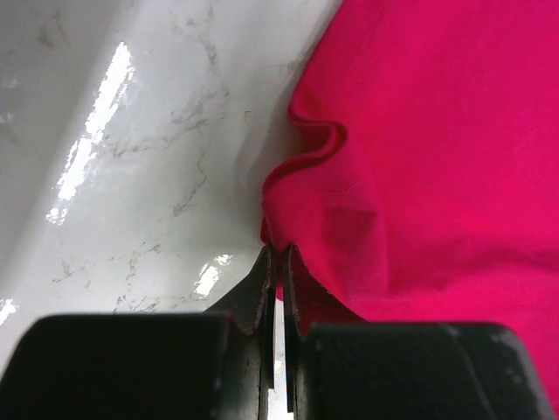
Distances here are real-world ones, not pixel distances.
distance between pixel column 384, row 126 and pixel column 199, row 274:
4.1 in
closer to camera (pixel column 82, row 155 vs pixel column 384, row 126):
pixel column 82, row 155
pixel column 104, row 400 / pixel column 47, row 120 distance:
4.6 in
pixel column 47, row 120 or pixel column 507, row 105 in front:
pixel column 47, row 120
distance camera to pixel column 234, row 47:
4.8 in
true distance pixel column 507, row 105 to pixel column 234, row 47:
5.2 in
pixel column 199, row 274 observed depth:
6.0 in
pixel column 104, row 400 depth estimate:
1.2 in
